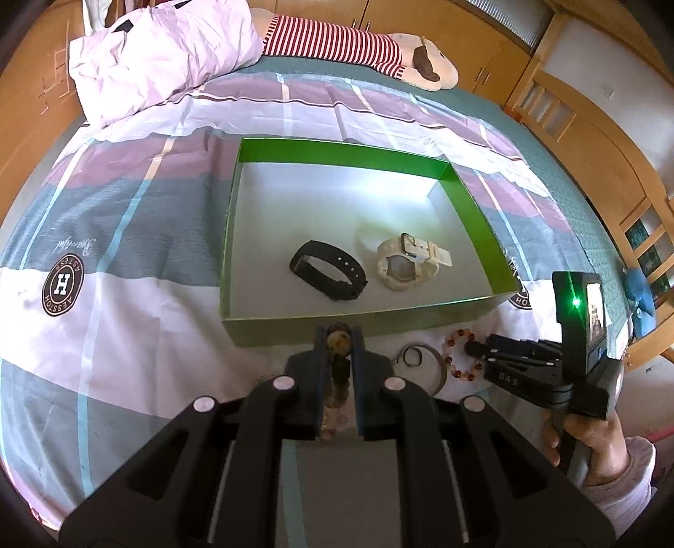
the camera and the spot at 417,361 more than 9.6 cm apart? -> Yes.
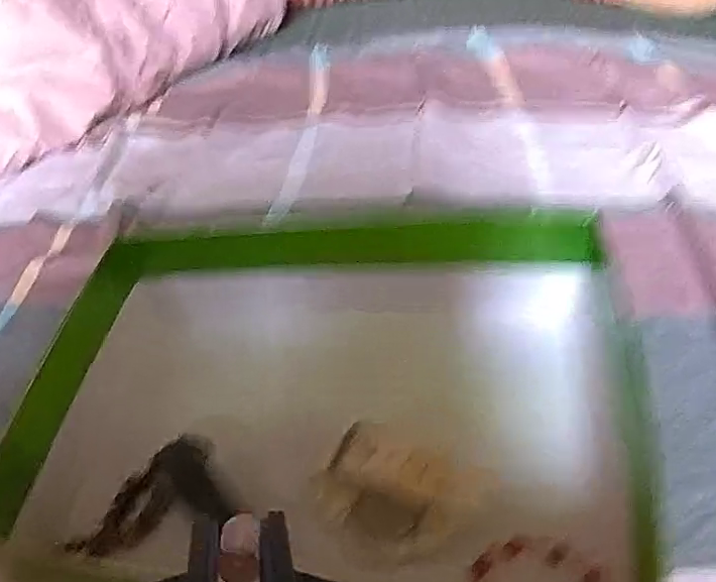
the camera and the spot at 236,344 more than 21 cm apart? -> Yes.
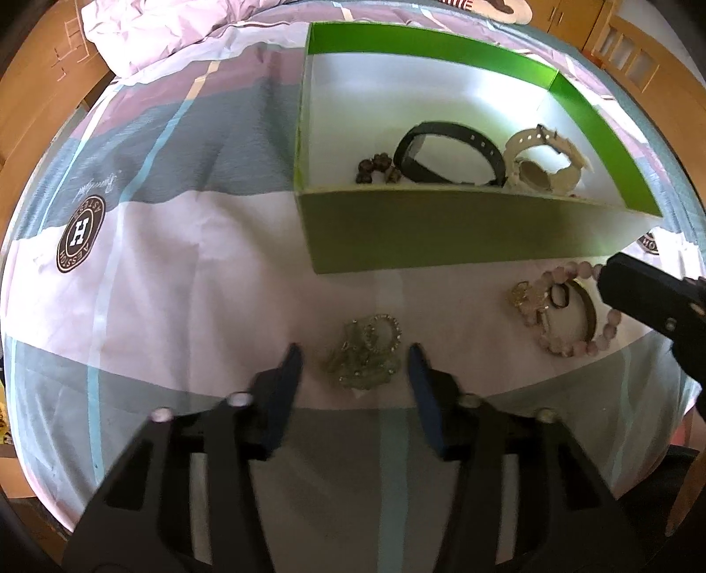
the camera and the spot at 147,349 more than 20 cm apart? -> No.
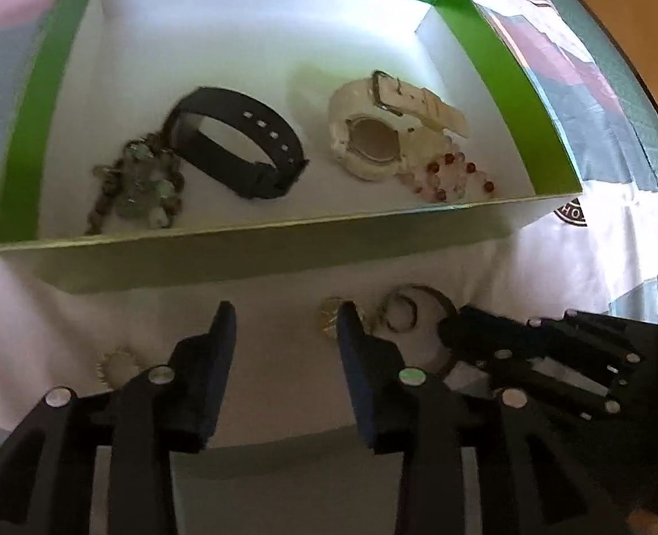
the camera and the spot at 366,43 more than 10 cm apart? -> Yes.
